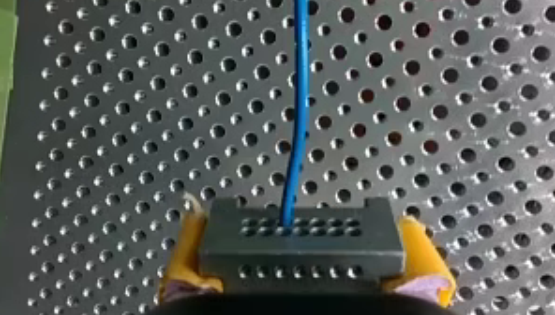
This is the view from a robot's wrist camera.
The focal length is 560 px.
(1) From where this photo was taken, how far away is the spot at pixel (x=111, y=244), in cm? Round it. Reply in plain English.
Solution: That's 37 cm.
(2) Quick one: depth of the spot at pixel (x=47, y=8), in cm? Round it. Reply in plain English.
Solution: The camera is 34 cm from the spot at pixel (x=47, y=8).
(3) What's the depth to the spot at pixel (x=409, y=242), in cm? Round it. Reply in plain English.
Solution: I'd estimate 12 cm.
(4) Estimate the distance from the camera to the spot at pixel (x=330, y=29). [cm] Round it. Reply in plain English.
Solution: Estimated at 30 cm.
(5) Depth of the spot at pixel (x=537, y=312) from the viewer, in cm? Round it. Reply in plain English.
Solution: It's 32 cm away.
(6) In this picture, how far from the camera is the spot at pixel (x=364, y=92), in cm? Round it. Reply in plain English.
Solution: I'd say 31 cm.
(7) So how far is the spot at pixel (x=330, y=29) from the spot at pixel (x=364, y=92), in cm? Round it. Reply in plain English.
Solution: Around 4 cm.
